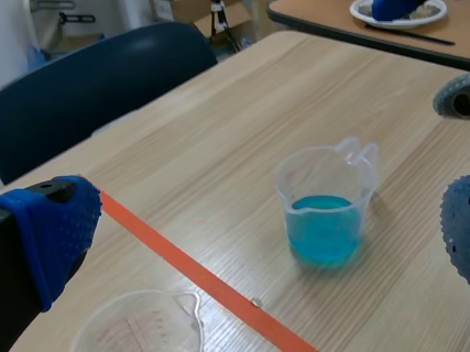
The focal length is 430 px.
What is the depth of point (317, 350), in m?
0.37
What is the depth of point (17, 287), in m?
0.09
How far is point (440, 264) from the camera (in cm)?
41.7
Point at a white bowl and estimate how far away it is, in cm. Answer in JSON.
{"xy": [443, 6], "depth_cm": 83.6}
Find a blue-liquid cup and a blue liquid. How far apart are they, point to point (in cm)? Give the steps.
Blue-liquid cup: at (327, 184), depth ≈ 46.4 cm
Blue liquid: at (325, 239), depth ≈ 41.2 cm
Difference in the image plane ≈ 5.3 cm
Depth difference = 46.4 - 41.2 = 5.2 cm
Total distance = sqrt(difference in the image plane^2 + depth difference^2) = sqrt(5.3^2 + 5.2^2) = 7.4 cm
